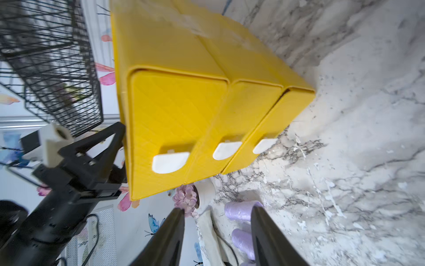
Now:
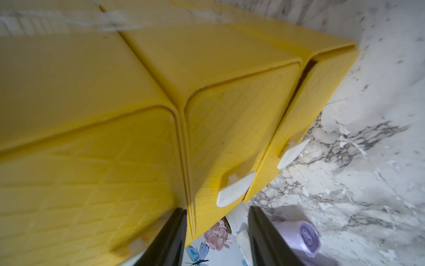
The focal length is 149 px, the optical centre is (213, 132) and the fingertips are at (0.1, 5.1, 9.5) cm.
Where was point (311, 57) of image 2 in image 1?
[288, 87]
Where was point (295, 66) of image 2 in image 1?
[279, 88]
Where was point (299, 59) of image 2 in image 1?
[282, 85]
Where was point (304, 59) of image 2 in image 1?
[284, 86]
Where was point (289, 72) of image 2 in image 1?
[275, 90]
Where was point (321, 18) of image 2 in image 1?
[303, 70]
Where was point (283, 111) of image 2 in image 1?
[267, 111]
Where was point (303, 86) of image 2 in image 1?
[280, 101]
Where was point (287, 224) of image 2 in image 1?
[244, 203]
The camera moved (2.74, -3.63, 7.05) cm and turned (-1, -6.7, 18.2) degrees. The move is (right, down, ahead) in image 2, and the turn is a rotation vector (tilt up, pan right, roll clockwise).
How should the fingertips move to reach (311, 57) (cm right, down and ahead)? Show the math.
In image 1: (288, 87)
Lens distortion: small
Without the rotation = (288, 87) rotated by (1, 6.7, -18.2) degrees = (292, 56)
Shift in x = 292 − 311 = -19 px
Pixels from centre = 292 − 213 = 79 px
Depth = (focal length × move right − pixels from centre × move ahead) ÷ shift = (149 × 2.74 − 79 × 7.05) ÷ (-19) = (408.26 − 556.95) ÷ (-19) = -148.69 ÷ (-19) = 7.8 cm
Right of the camera ≈ 5.2 cm
Down from the camera ≈ -3.7 cm
Offset = (right, down, depth) − fingertips = (5.2, -3.7, 7.8) − (0.1, 5.1, 9.5) = (5.1, -8.8, -1.7) cm
Between the fingers? no
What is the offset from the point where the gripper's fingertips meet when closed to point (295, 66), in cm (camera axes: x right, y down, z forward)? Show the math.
In image 1: (279, 88)
Lens distortion: small, but non-square pixels can throw off triangulation
Depth ≈ 7.7 cm
Right of the camera ≈ 4.2 cm
Down from the camera ≈ -3.2 cm
Offset = (right, down, depth) − fingertips = (4.2, -3.2, 7.7) − (0.1, 5.1, 9.5) = (4.1, -8.3, -1.8) cm
Between the fingers? no
